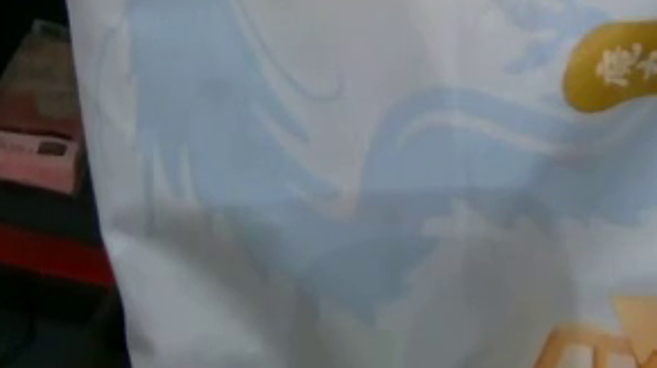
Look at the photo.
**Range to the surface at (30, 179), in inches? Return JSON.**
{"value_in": 29.1}

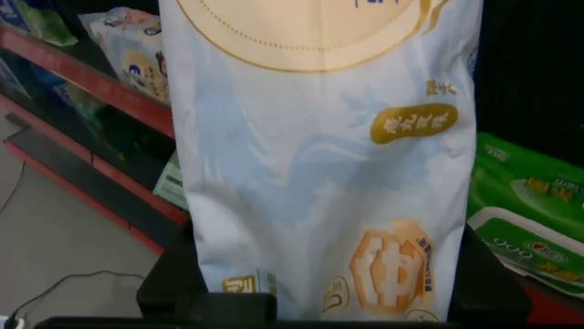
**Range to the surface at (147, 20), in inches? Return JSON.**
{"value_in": 15.9}

